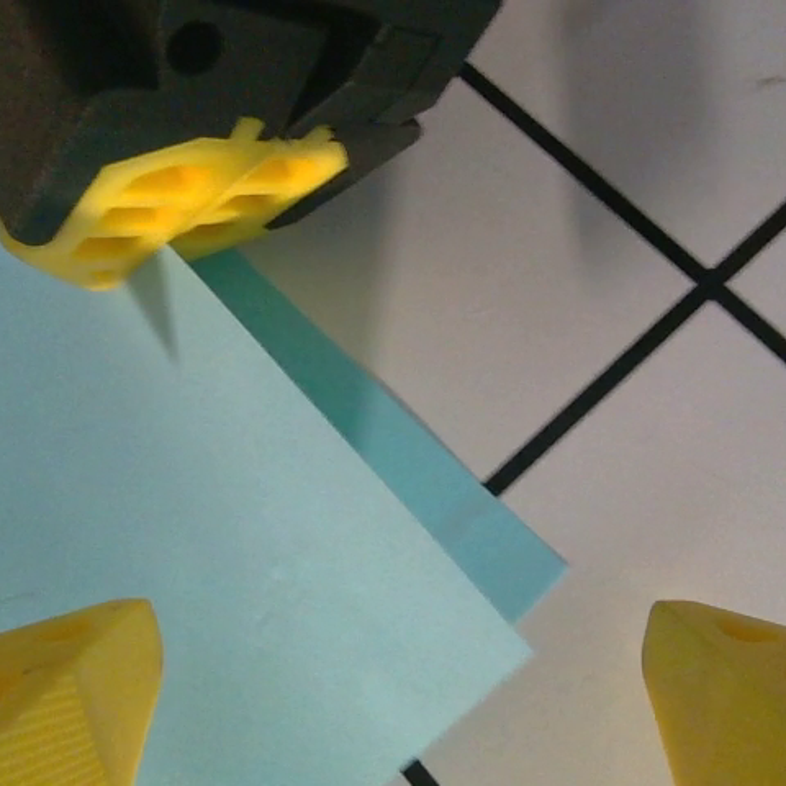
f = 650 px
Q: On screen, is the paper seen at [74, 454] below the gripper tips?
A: no
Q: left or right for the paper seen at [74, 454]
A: left
